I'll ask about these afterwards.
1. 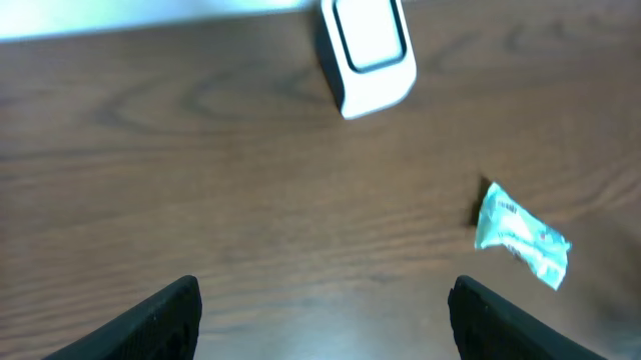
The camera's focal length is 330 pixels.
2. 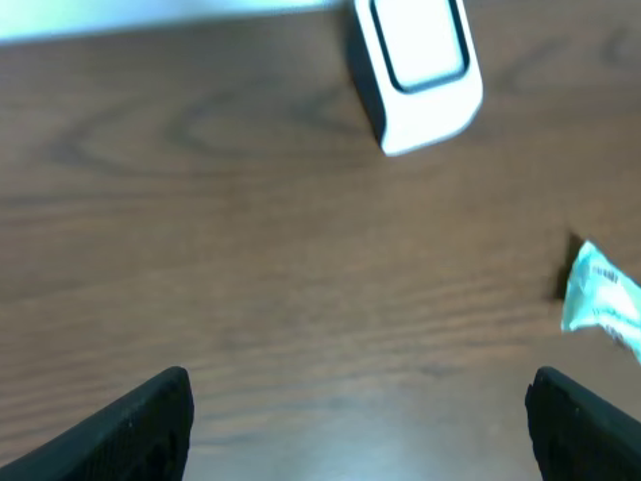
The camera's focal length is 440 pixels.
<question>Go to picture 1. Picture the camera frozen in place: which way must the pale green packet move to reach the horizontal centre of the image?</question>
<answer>left</answer>
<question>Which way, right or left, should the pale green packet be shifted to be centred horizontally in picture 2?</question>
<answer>left</answer>
